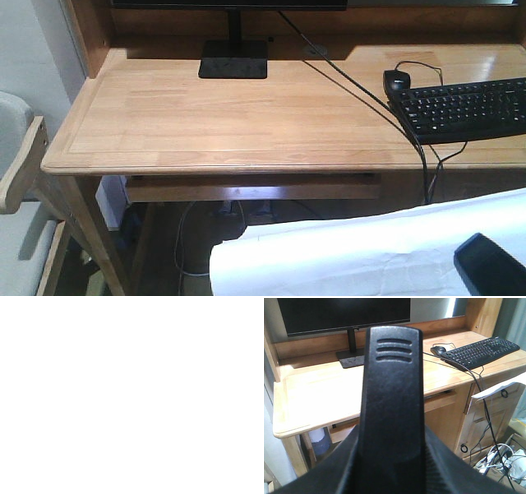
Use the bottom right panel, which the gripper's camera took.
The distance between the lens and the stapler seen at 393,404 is 0.10 m.
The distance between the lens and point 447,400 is 0.81 m.
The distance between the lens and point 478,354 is 0.93 m.
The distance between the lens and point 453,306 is 1.75 m.
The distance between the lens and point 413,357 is 0.11 m.
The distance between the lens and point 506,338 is 1.48 m.
